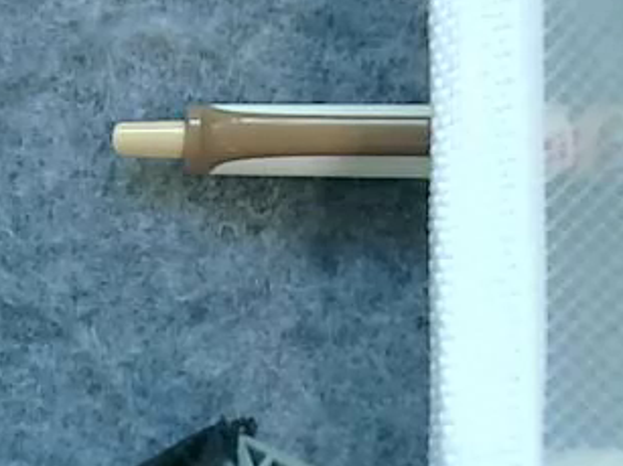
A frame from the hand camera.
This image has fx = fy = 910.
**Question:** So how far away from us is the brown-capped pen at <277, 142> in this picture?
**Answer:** 17.7 cm

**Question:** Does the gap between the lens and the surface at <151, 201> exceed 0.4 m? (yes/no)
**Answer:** no

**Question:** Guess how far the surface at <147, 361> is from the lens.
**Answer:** 18.2 cm

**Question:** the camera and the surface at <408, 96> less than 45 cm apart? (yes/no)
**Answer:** yes

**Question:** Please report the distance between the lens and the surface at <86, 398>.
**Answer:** 18.2 cm

